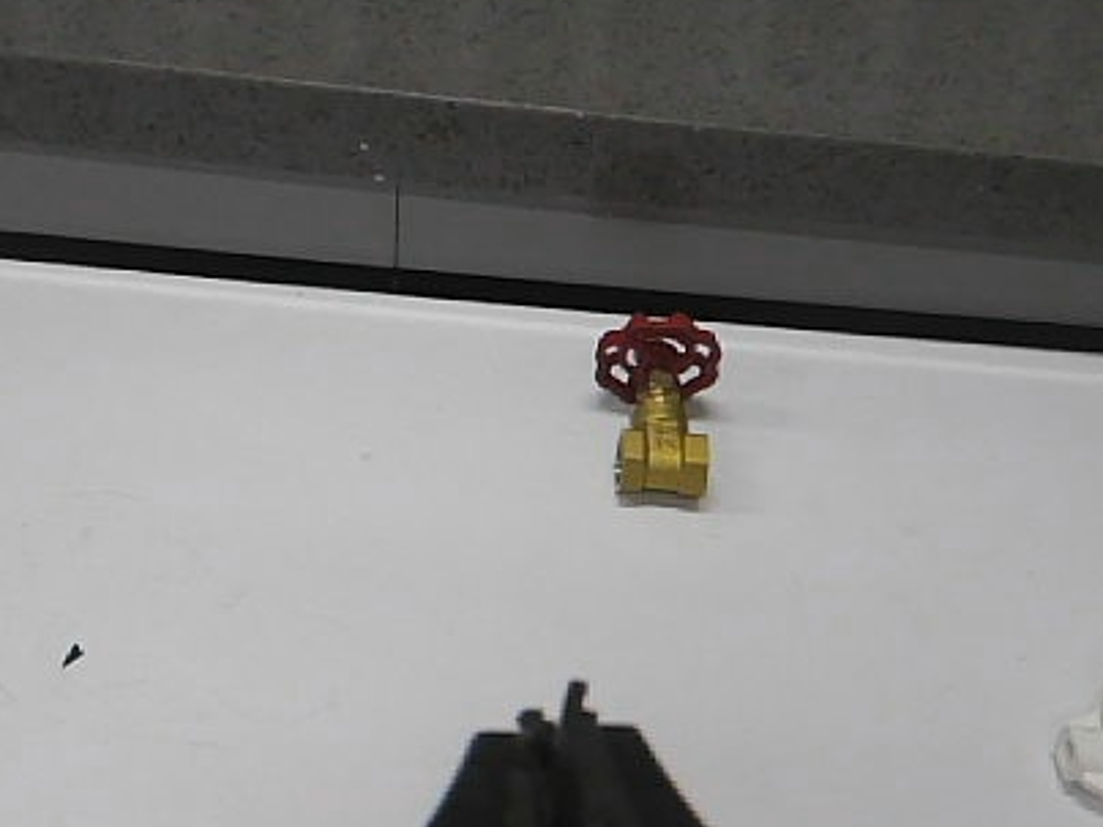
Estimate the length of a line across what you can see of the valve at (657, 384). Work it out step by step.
Real size ≈ 7.1 cm
Endpoints: (657, 317), (657, 489)
Size in pixels = 489 - 317 = 172 px
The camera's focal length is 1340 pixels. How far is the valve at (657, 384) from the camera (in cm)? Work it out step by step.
Depth = focal length * real size / size in pixels = 1340 * 7.1 / 172 = 55.3 cm
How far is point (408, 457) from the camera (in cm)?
52.8
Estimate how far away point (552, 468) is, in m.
0.531
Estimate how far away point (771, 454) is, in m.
0.551
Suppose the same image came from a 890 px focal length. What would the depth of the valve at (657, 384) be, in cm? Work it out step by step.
Depth = focal length * real size / size in pixels = 890 * 7.1 / 172 = 36.7 cm
